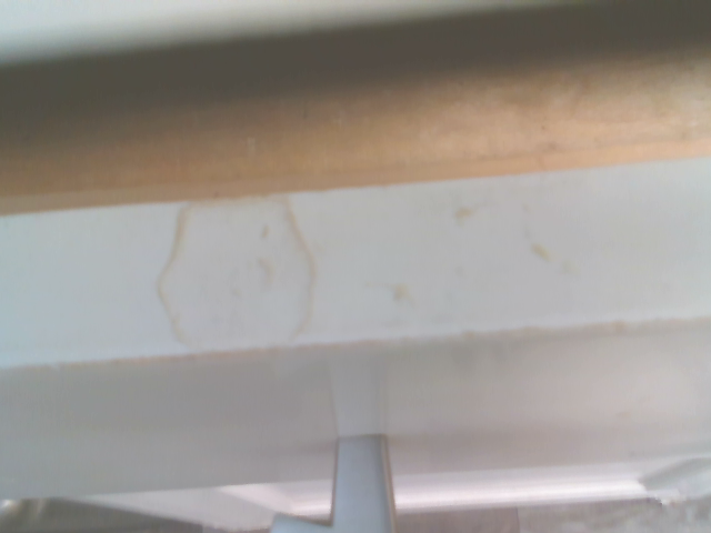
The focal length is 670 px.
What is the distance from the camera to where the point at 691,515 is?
31.19 inches

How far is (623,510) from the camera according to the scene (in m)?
0.799
